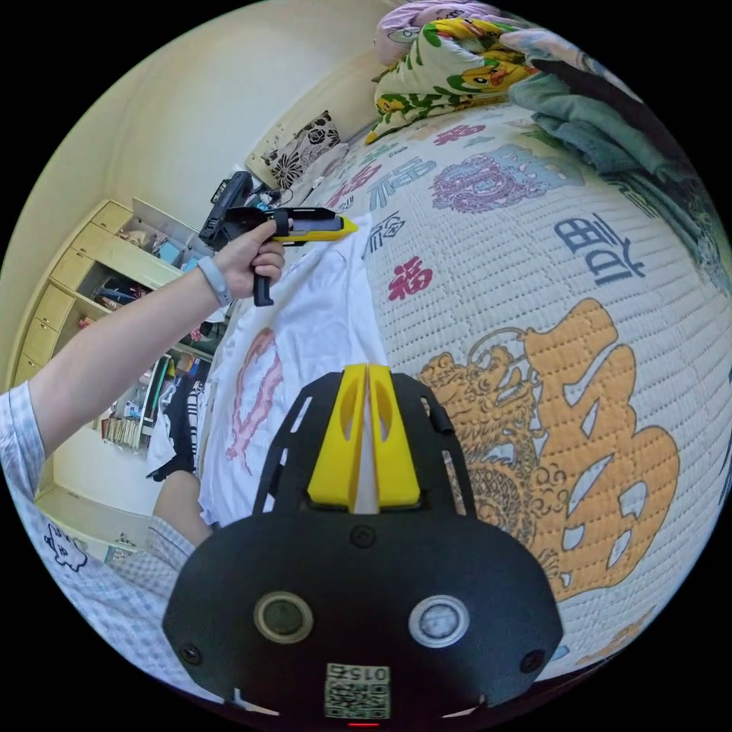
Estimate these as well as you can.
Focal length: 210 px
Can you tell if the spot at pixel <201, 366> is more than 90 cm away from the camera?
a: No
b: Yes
b
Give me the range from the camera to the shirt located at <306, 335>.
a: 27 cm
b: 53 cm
a
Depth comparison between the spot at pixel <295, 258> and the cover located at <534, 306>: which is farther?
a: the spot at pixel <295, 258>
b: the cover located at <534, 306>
a
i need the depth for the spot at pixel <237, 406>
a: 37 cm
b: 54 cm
a
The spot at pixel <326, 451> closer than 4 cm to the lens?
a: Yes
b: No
b
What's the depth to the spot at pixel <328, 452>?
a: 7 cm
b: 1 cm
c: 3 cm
a
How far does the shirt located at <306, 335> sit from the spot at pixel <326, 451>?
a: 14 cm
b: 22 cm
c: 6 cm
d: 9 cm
b
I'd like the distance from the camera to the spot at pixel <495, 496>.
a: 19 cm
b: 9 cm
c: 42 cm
b
